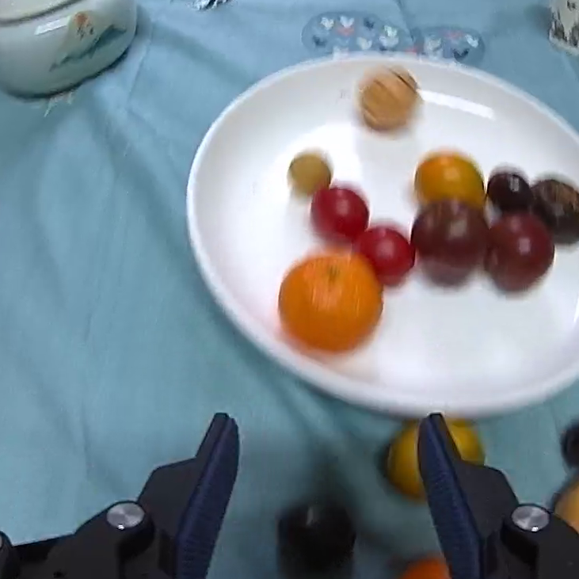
Is the part of the white plate at (473, 349) lost if only the left half of the frame is kept?
=> yes
In a selfie-style mirrored version of this photo, is the white plate at (473, 349) on the right side?
=> no
Which of the small orange at (332, 295) or the white plate at (473, 349) could be photographed in full against the smaller backdrop?
=> the small orange
